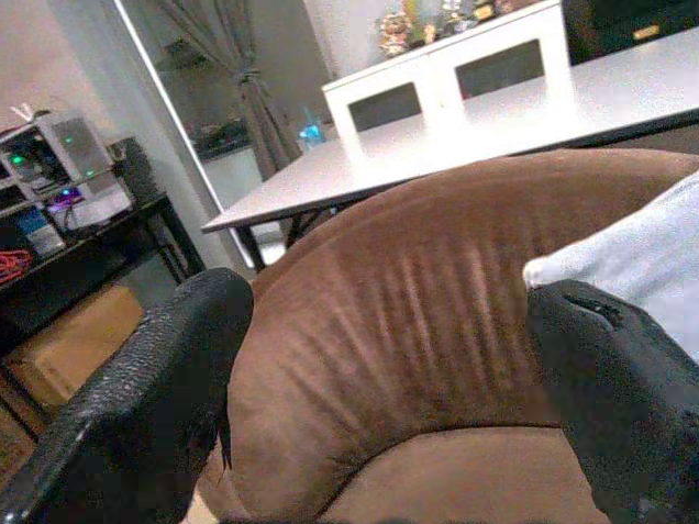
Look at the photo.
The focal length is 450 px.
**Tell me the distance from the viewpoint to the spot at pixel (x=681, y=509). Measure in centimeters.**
6.2 cm

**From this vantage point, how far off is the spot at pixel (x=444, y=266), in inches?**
25.2 in

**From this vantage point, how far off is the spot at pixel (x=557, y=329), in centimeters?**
8.6 cm

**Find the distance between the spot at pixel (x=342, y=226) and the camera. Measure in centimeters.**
71.8 cm

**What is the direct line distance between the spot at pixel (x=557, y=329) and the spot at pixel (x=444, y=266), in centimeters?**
56.1 cm

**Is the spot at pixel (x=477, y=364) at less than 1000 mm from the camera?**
yes

